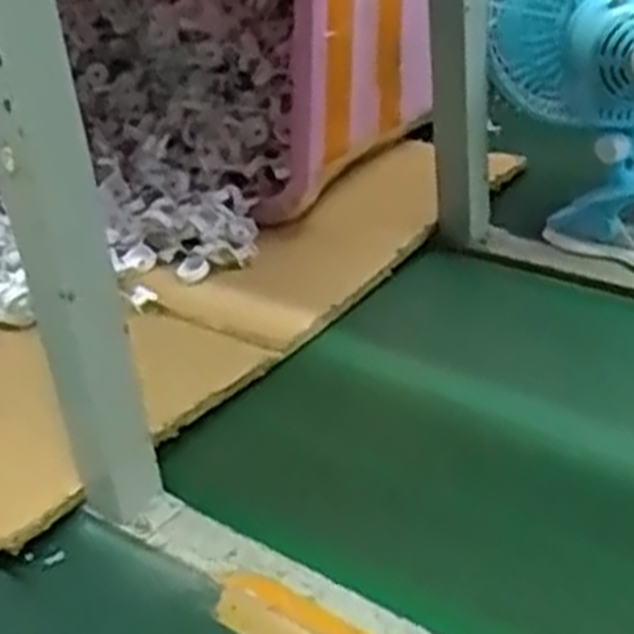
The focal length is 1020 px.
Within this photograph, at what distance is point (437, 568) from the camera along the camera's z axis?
0.742 metres

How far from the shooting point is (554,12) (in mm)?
844

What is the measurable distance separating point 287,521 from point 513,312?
25.6 centimetres

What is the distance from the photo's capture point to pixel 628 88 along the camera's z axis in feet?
2.625

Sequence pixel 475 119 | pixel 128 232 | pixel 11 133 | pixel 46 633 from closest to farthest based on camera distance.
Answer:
pixel 11 133, pixel 46 633, pixel 475 119, pixel 128 232

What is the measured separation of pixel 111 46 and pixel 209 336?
47.9 cm

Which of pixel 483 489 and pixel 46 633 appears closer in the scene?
pixel 46 633

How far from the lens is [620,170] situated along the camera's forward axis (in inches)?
34.07

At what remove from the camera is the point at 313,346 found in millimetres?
834

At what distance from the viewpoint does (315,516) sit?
75.6 cm

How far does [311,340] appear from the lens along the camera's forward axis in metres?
0.841

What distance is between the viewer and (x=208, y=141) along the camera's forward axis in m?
1.021

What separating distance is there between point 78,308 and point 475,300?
0.376 meters

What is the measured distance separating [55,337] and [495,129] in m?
0.682

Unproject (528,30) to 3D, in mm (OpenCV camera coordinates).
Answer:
(182, -246, 854)

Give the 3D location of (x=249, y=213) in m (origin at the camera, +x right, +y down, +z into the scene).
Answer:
(-0.066, -0.101, 0.987)

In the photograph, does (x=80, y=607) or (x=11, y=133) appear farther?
(x=80, y=607)

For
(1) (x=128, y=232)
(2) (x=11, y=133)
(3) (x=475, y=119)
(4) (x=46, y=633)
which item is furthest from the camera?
(1) (x=128, y=232)

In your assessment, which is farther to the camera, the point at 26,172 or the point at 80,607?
the point at 80,607

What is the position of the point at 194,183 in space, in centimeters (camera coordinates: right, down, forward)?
(-12.4, -13.5, 102.6)

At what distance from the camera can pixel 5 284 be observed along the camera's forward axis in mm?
890

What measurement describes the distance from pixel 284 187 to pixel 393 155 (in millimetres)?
188

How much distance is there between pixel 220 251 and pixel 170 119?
7.22 inches
